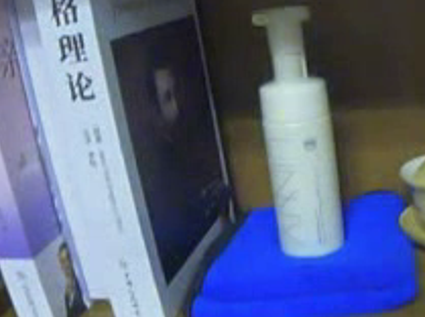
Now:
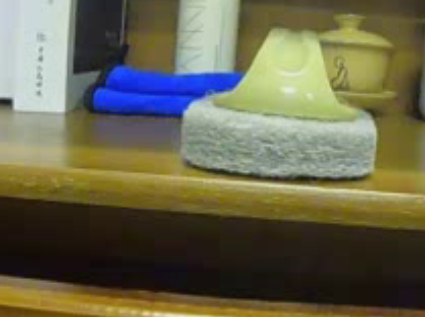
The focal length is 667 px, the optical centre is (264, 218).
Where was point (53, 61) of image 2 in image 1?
[143, 282]
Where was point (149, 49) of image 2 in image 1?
[261, 172]
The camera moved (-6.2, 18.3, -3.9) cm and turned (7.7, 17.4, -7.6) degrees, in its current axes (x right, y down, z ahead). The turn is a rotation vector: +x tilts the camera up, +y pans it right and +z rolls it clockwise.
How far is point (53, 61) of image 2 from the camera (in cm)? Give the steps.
Same point in image 1: (143, 282)
Lens distortion: too large to triangulate
Depth by eye ≈ 37.9 cm
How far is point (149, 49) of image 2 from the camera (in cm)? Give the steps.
Same point in image 1: (261, 172)
Lens distortion: too large to triangulate
Depth by eye ≈ 54.7 cm
